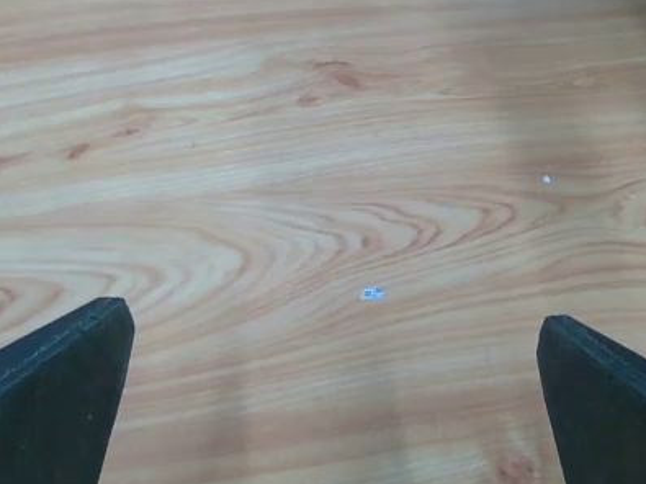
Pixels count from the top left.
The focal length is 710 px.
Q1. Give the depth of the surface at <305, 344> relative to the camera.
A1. It's roughly 23.9 centimeters from the lens.

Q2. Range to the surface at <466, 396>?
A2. Roughly 22.6 centimeters from the viewpoint.

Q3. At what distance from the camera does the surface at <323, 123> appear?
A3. 29.0 centimeters.

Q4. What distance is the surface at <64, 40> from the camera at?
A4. It's about 32.6 centimeters away.

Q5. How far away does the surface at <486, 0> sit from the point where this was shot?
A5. Somewhere near 32.3 centimeters.

